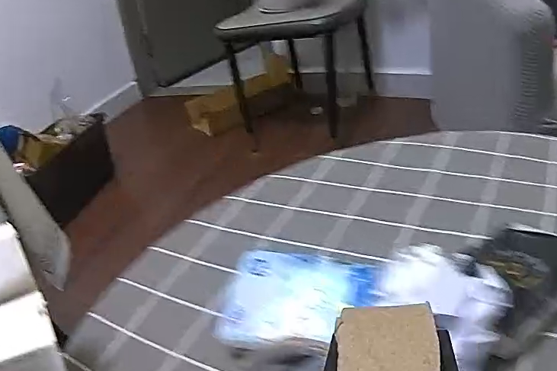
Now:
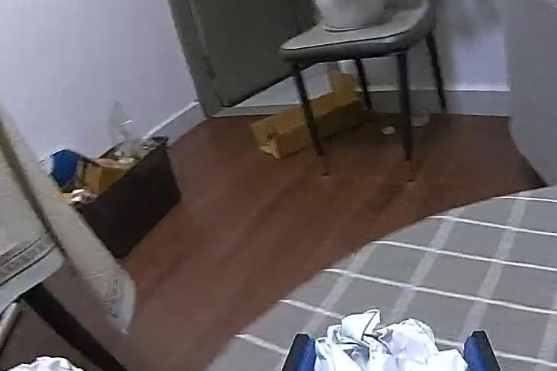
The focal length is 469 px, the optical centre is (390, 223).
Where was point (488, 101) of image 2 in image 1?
[412, 84]
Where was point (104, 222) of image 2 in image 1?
[43, 192]
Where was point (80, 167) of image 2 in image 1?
[21, 141]
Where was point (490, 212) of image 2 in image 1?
[366, 153]
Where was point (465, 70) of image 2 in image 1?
[393, 54]
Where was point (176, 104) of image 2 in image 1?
[115, 83]
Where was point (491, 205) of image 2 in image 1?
[367, 148]
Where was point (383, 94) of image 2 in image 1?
[313, 75]
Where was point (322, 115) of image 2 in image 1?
[254, 95]
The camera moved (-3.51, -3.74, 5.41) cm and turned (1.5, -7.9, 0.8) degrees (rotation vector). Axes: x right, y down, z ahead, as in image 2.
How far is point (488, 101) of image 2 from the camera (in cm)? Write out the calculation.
In image 1: (412, 84)
Lens distortion: small
With the camera's turn undone = (412, 84) rotated by (-1.5, 7.9, -0.8) degrees = (475, 94)
Parallax in x = 475 - 488 = -13 px
Pixels from centre = 475 - 390 = 85 px
Depth = (focal length · move right - pixels from centre · move ahead) / parallax = (469 · (-3.51) - 85 · 5.41) / (-13) = (-1646.19 - 459.85) / (-13) = -2106.04 / (-13) = 162.0 cm
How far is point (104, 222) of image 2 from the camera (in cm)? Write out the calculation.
In image 1: (43, 192)
Lens distortion: too large to triangulate
Depth ≈ 124.2 cm
